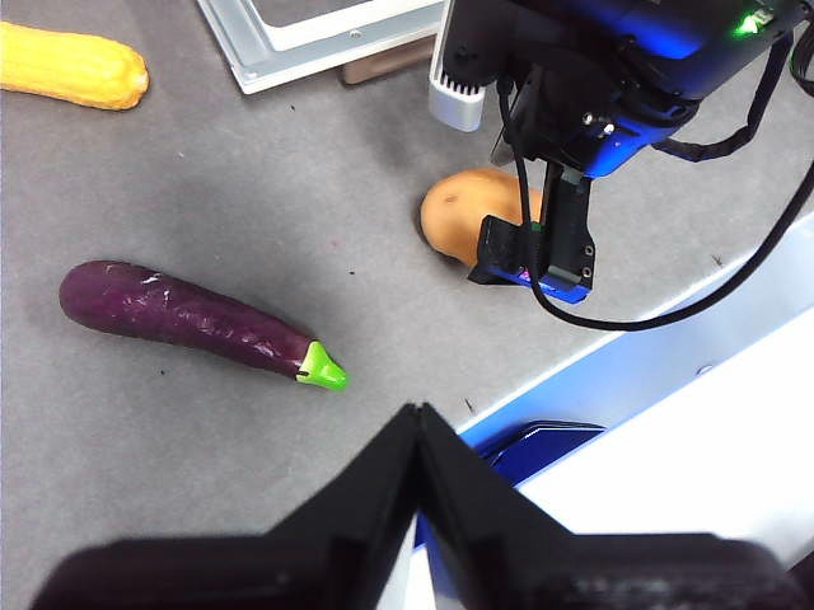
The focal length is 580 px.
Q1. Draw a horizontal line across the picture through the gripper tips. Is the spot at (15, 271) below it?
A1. No.

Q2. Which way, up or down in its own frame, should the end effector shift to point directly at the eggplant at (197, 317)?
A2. Down.

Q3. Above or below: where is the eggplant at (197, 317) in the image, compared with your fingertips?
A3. Above.

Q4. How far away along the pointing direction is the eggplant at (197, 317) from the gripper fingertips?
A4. 19.1 cm.

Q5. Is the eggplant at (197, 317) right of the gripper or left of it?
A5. Left.

